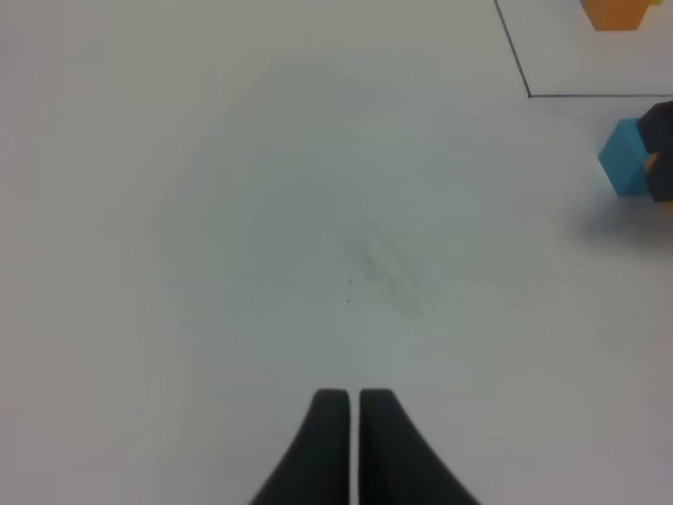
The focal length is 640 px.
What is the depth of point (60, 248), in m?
0.400
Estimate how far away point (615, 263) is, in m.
0.423
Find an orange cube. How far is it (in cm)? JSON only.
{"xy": [613, 16], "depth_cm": 57.0}
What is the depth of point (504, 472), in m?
0.333
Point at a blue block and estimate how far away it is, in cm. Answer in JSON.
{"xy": [625, 157], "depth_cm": 45.3}
